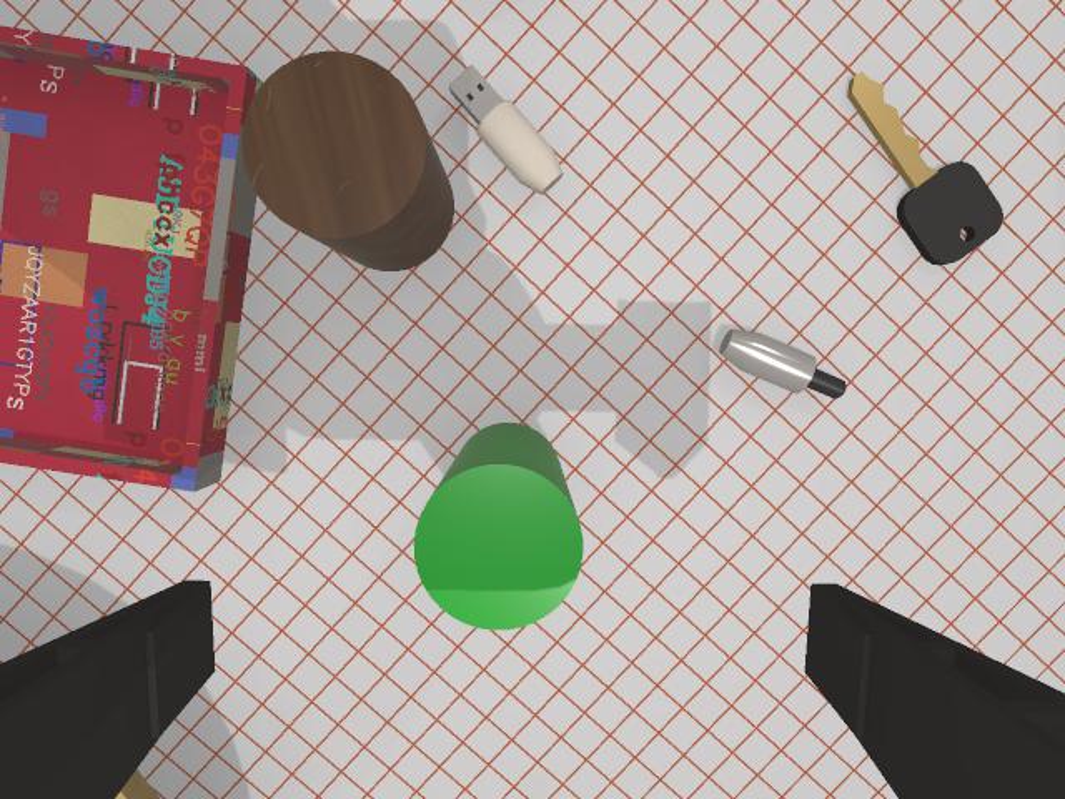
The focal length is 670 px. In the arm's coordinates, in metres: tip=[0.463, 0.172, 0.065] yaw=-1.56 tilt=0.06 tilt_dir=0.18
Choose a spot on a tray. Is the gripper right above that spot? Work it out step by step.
Tray: pixel (120, 257)
Where the gripper would land: (514, 608)
Gap right in the image: about -0.104 m
Gap up in the image: about 0.068 m
Image right, in the arm's axes = (cos(yaw), sin(yaw)) = (cos(-1.56), sin(-1.56)) = (0.011, -1.000)
Image up, in the arm's axes = (-sin(yaw), cos(yaw)) = (1.000, 0.011)
Move = gap right * image right + gap up * image up = -0.104 * (0.011, -1.000) + 0.068 * (1.000, 0.011) = (0.067, 0.105) m
New position = tip + move = (0.463, 0.172) + (0.067, 0.105) = (0.530, 0.277) m
Length of the move = sqrt(0.067^2 + 0.105^2) = 0.125 m
Lined up (within 0.02 m)? 0.125 >= 0.02, so no
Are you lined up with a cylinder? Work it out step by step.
Cylinder: pixel (500, 531)
Where the gripper would land: (514, 608)
Gap right in the image: about -0.003 m
Gap up in the image: about 0.013 m
Image right, in the arm's axes = (cos(yaw), sin(yaw)) = (cos(-1.56), sin(-1.56)) = (0.011, -1.000)
Image up, in the arm's axes = (-sin(yaw), cos(yaw)) = (1.000, 0.011)
Move = gap right * image right + gap up * image up = -0.003 * (0.011, -1.000) + 0.013 * (1.000, 0.011) = (0.013, 0.003) m
New position = tip + move = (0.463, 0.172) + (0.013, 0.003) = (0.476, 0.175) m
Length of the move = sqrt(0.013^2 + 0.003^2) = 0.013 m
Lined up (within 0.02 m)? 0.013 < 0.02, so yes
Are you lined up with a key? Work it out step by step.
Key: pixel (931, 190)
Where the gripper would land: (514, 608)
Gap right in the image: about 0.108 m
Gap up in the image: about 0.088 m
Image right, in the arm's axes = (cos(yaw), sin(yaw)) = (cos(-1.56), sin(-1.56)) = (0.011, -1.000)
Image up, in the arm's axes = (-sin(yaw), cos(yaw)) = (1.000, 0.011)
Move = gap right * image right + gap up * image up = 0.108 * (0.011, -1.000) + 0.088 * (1.000, 0.011) = (0.089, -0.107) m
New position = tip + move = (0.463, 0.172) + (0.089, -0.107) = (0.552, 0.065) m
Length of the move = sqrt(0.089^2 + (-0.107)^2) = 0.139 m
Lined up (within 0.02 m)? 0.139 >= 0.02, so no
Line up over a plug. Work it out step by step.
Plug: pixel (777, 363)
Where the gripper would land: (514, 608)
Gap right in the image: about 0.066 m
Gap up in the image: about 0.042 m
Image right, in the arm's axes = (cos(yaw), sin(yaw)) = (cos(-1.56), sin(-1.56)) = (0.011, -1.000)
Image up, in the arm's axes = (-sin(yaw), cos(yaw)) = (1.000, 0.011)
Move = gap right * image right + gap up * image up = 0.066 * (0.011, -1.000) + 0.042 * (1.000, 0.011) = (0.043, -0.066) m
New position = tip + move = (0.463, 0.172) + (0.043, -0.066) = (0.506, 0.106) m
Length of the move = sqrt(0.043^2 + (-0.066)^2) = 0.079 m
Lined up to begin with (within 0.02 m)? 0.079 >= 0.02, so no
